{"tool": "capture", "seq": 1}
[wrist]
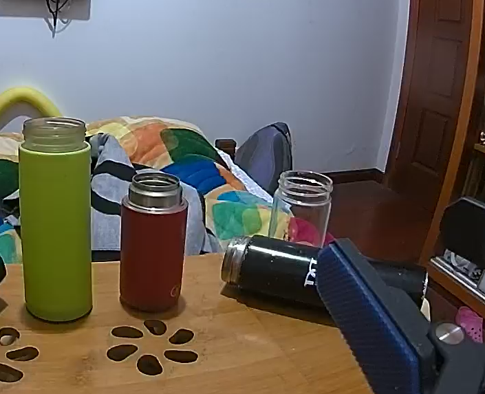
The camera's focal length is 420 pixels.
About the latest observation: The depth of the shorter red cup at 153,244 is 1.2 feet.
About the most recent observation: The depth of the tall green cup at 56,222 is 1.1 feet.
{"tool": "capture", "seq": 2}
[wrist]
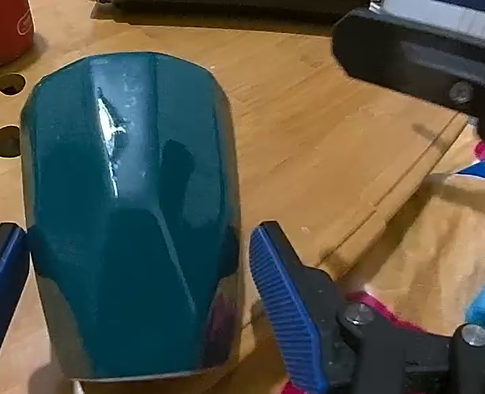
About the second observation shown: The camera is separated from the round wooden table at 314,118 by 0.8 feet.
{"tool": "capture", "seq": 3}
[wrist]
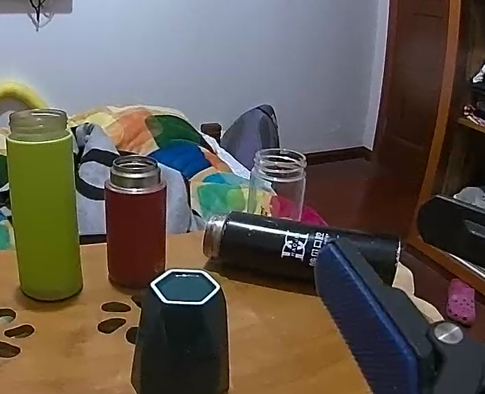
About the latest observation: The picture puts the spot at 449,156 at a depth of 5.3 feet.
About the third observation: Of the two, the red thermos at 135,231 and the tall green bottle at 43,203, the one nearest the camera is the tall green bottle.
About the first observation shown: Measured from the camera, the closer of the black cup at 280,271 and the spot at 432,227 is the black cup at 280,271.
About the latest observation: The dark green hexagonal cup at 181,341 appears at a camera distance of 0.9 feet.
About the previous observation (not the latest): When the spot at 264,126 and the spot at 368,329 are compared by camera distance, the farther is the spot at 264,126.
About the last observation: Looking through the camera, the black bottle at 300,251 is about 1.4 feet away.
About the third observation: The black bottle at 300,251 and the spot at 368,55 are 8.0 feet apart.
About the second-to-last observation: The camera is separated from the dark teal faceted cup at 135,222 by 0.3 feet.
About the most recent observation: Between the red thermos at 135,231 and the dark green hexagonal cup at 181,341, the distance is 0.5 feet.
